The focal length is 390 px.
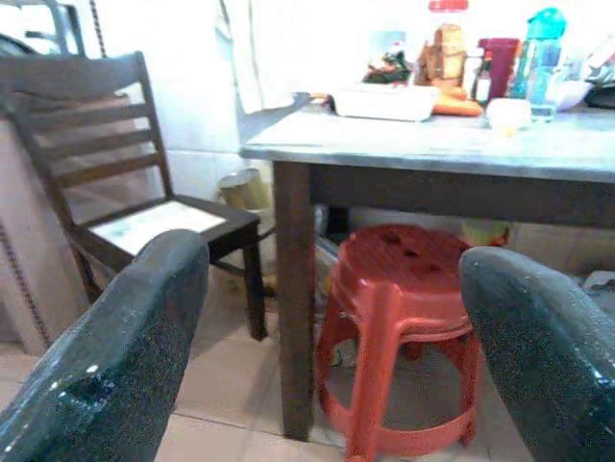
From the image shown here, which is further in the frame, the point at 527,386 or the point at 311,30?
the point at 311,30

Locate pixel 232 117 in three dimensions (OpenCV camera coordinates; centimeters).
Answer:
(-25.3, -35.9, 125.6)

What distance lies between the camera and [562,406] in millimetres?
65

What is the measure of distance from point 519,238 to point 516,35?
524mm

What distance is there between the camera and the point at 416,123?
74.7 centimetres

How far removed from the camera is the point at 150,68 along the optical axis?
1.235m

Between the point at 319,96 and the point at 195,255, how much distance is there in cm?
109.1

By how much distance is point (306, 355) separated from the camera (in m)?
0.789

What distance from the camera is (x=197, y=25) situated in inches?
44.95

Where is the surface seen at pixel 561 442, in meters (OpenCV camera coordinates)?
(0.042, 0.036, 0.067)

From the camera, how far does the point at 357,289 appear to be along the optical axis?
719mm

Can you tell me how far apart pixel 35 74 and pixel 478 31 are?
1093 mm

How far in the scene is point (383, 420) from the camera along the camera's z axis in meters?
0.959

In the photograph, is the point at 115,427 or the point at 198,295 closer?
the point at 115,427

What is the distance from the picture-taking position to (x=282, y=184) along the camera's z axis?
24.05 inches

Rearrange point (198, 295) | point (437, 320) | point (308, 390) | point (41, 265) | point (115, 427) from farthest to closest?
1. point (41, 265)
2. point (308, 390)
3. point (437, 320)
4. point (198, 295)
5. point (115, 427)

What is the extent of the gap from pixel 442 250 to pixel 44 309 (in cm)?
106.2

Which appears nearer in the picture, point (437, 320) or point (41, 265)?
point (437, 320)

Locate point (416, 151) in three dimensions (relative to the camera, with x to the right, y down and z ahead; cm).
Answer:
(14.6, -11.0, 54.8)

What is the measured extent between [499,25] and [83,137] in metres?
1.125

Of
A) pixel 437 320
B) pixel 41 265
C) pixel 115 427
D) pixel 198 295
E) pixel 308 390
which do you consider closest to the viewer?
pixel 115 427

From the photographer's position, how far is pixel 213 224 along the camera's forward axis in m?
1.002

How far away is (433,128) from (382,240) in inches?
10.12
